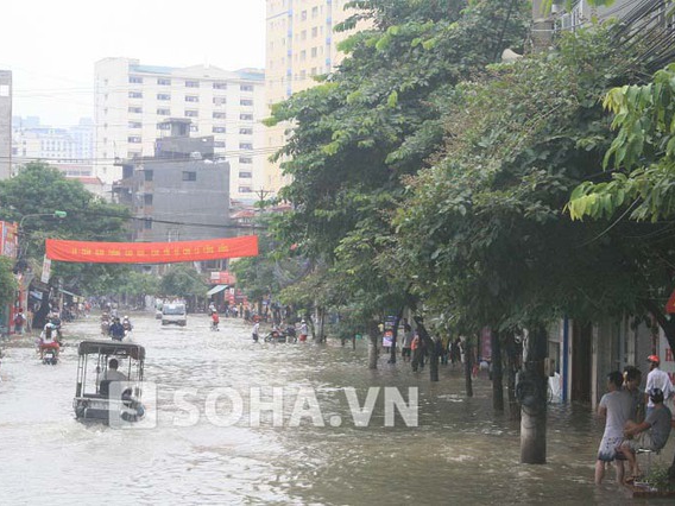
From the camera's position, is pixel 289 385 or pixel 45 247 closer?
pixel 289 385

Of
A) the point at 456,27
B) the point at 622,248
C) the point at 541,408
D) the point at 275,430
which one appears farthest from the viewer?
the point at 456,27

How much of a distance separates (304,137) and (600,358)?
8.58 metres

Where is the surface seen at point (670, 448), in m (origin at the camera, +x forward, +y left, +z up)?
(17.59, -5.60, -3.29)

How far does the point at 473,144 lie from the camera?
14261 millimetres

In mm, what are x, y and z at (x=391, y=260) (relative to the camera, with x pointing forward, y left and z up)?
(17760, -916, -131)

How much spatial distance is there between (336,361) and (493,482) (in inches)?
1070

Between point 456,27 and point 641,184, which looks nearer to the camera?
point 641,184

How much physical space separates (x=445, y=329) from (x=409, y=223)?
327 cm

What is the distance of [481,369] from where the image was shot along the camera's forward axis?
35936 millimetres

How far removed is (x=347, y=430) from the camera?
764 inches

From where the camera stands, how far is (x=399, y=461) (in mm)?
15775

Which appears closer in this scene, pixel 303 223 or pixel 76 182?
pixel 303 223

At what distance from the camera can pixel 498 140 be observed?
13720 millimetres

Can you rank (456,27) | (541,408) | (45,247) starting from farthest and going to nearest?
(45,247) > (456,27) > (541,408)

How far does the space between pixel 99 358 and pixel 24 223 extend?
43196 millimetres

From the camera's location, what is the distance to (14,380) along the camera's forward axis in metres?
29.1

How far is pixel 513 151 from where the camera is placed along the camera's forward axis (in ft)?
43.0

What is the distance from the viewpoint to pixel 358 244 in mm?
22107

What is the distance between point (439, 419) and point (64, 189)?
1832 inches

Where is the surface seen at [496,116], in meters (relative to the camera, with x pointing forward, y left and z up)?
(14.02, -2.12, 1.82)

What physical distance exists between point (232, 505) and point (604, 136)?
629 cm

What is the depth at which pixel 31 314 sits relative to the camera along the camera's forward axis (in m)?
61.8
